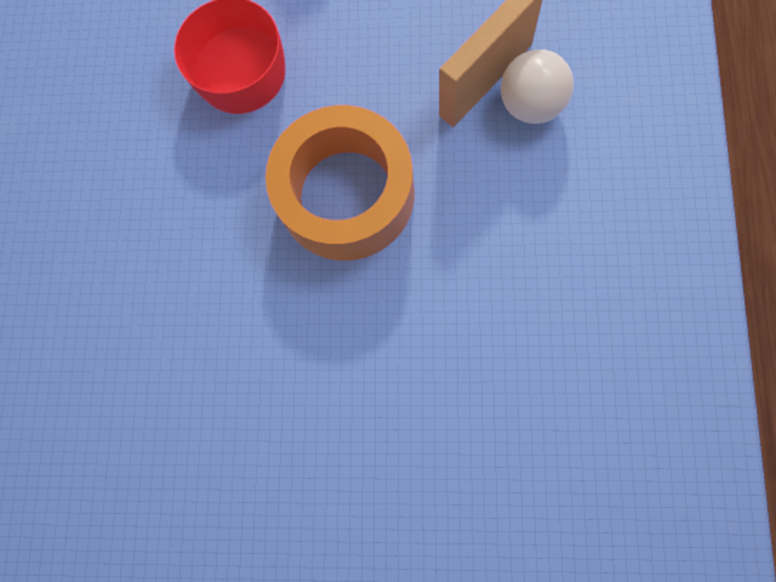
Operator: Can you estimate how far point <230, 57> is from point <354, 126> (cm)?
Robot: 15.0 cm
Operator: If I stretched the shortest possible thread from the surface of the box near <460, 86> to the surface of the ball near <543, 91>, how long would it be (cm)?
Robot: 0.7 cm
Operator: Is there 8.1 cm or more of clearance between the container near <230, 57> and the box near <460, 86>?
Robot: yes
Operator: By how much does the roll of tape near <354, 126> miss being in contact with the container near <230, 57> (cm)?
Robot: 5.0 cm
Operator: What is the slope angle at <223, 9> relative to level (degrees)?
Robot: 87°
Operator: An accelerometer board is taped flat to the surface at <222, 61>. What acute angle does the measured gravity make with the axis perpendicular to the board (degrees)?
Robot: 0°
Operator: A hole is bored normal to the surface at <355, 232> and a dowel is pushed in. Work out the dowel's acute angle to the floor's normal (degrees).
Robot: 0°
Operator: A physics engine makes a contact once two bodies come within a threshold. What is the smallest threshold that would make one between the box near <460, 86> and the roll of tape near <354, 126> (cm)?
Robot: 4.7 cm
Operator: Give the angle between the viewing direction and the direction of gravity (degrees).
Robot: 13°
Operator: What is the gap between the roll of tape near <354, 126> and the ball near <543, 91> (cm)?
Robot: 8.9 cm
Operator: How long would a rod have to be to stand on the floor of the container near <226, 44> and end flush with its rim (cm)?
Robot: 3.7 cm
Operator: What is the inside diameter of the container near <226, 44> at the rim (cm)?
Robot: 8.5 cm
